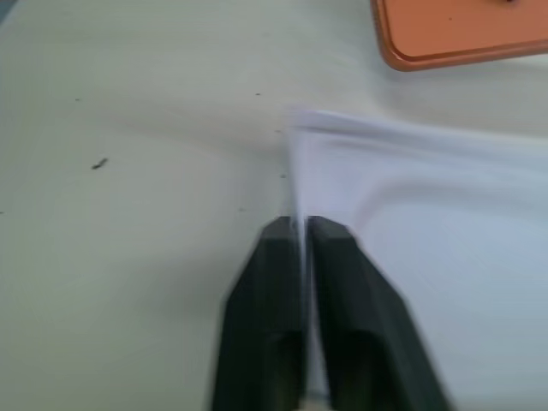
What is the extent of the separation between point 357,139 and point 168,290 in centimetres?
7.7

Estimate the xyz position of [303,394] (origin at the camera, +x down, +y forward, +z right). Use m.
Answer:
(0.040, 0.071, 0.007)

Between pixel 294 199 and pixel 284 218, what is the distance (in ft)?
0.055

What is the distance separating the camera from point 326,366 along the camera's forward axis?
0.069 m

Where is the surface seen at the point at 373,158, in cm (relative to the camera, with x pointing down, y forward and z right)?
(-1.5, 11.3, 3.5)

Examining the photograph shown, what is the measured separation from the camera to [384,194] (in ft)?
0.365

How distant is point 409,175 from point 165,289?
8.6 cm

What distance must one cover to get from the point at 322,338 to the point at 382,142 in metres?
0.071

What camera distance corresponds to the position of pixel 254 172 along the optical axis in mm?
118

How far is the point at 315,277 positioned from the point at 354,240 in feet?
0.042

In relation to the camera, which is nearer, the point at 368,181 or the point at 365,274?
the point at 365,274

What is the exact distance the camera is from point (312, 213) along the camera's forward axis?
0.338 ft

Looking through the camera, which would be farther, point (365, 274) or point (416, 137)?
point (416, 137)

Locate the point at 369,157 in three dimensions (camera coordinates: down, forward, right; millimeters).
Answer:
(-16, 113, 33)

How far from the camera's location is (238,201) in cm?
11.3

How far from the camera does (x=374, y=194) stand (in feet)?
0.362

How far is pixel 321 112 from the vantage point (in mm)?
115

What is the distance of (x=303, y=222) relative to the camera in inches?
3.75

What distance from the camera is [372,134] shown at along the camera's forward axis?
0.374ft

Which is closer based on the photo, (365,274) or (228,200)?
(365,274)

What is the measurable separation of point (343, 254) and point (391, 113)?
8.6 centimetres
